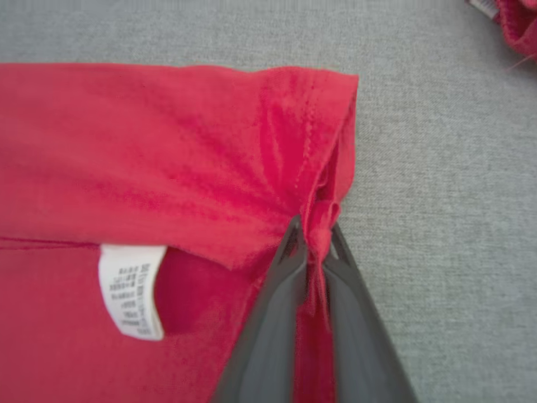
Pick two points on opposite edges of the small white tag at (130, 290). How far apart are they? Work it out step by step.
True size ~ 3.0 cm
Opposite edges: (129, 335), (133, 245)
Size in pixels = sqrt((133 - 129)**2 + (335 - 245)**2) = 90 px
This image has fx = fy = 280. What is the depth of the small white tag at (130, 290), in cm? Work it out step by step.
Distance = focal length * true size / size in pixels = 280 * 3.0 / 90 = 9.3 cm
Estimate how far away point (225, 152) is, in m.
0.11
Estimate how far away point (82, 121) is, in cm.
11.4
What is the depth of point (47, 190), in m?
0.10
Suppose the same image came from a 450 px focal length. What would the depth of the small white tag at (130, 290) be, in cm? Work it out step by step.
Distance = focal length * true size / size in pixels = 450 * 3.0 / 90 = 15.0 cm
